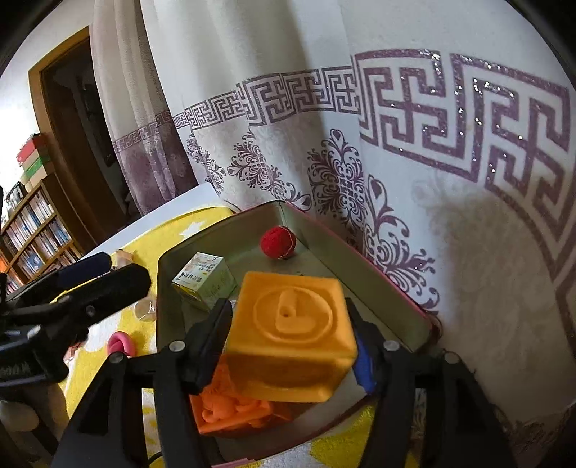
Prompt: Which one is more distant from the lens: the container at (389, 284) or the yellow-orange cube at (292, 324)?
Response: The container

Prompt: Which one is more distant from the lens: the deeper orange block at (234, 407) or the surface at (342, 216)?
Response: The surface at (342, 216)

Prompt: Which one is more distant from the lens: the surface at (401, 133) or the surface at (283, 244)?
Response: The surface at (283, 244)

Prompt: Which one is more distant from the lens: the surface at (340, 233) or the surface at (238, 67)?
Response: The surface at (340, 233)

